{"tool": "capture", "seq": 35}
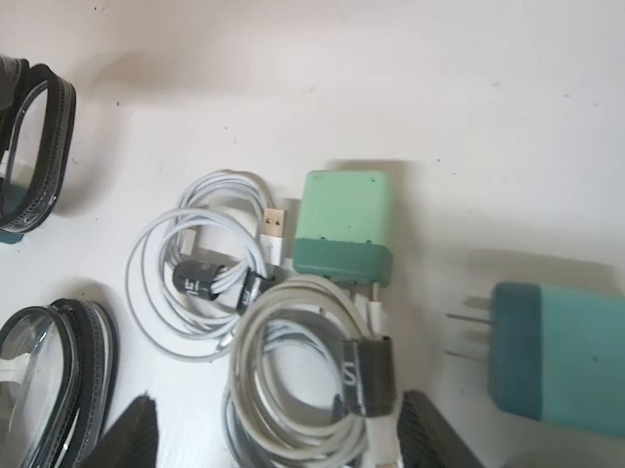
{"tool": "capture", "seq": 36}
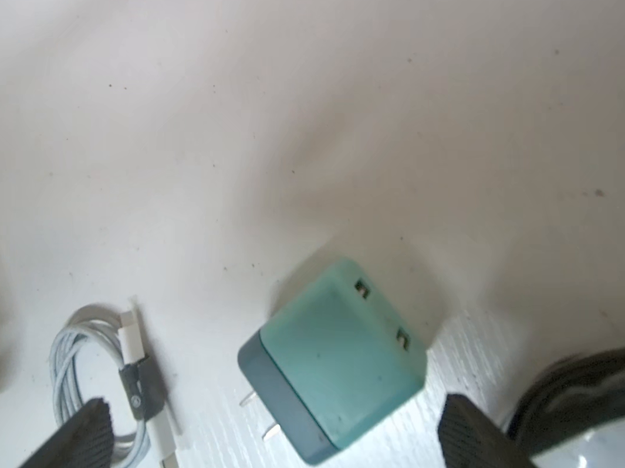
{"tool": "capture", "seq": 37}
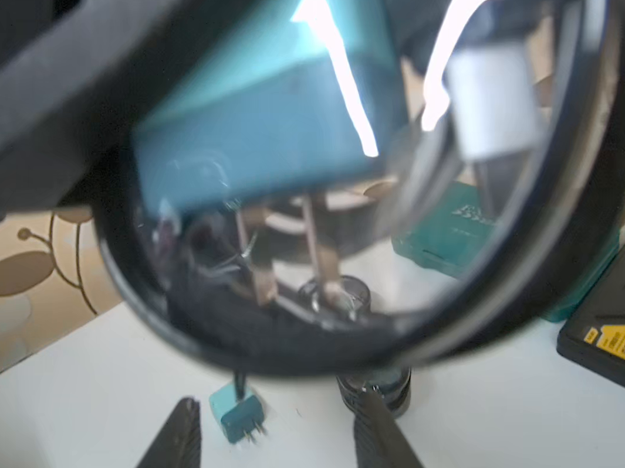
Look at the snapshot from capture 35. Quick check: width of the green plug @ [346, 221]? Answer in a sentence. The true width of the green plug @ [346, 221] is 4.0 cm.
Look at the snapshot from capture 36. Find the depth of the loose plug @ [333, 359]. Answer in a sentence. The loose plug @ [333, 359] is at a depth of 11.9 cm.
